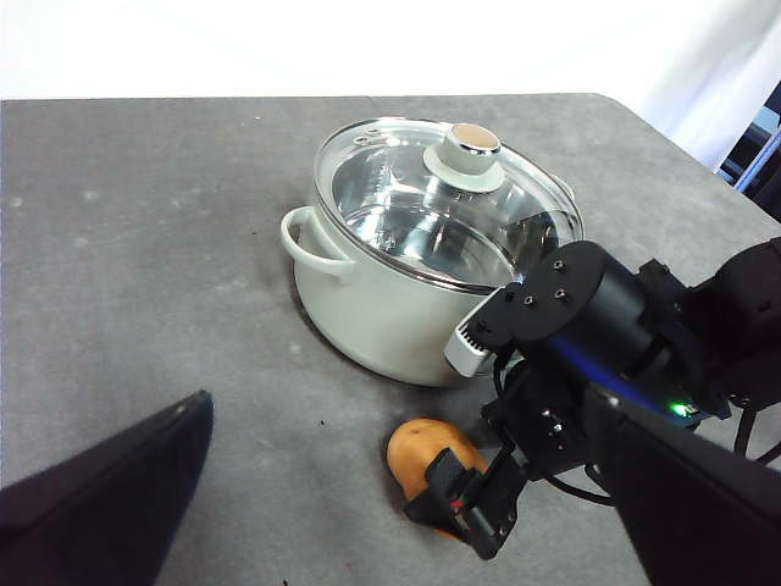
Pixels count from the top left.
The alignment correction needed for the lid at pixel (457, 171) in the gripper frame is five centimetres right and one centimetre up.
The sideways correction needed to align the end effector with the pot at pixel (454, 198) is four centimetres right.
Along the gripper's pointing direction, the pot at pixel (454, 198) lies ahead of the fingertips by thirty-two centimetres.
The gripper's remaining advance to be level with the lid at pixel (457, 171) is thirty-three centimetres.
